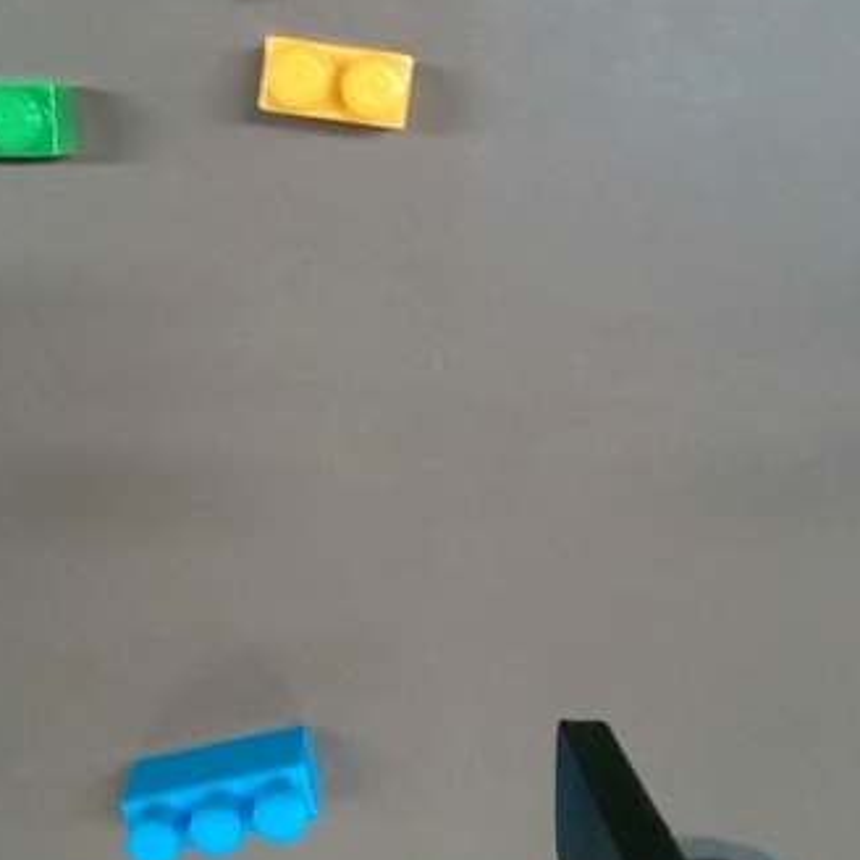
- teleop check: sideways distance from claw to the blue brick? [centimeters] Roughly is fine. Tell me briefly.
- It comes to 5 cm to the left.
- From the tips of the fingers, how far forward along the approach axis is the blue brick? [centimeters] Roughly is fine. Tell me briefly.
- 32 cm.
- In the image from the wrist camera, what shift lines the gripper up on the yellow block? [centimeters] Roughly is fine. Tell me briefly.
- The offset is 0 cm to the right and 16 cm up.
- How much should the hand move up or down, in its own frame, to line up with the blue brick? [centimeters] Roughly is fine. Tell me briefly.
- Nudge it 18 cm down.
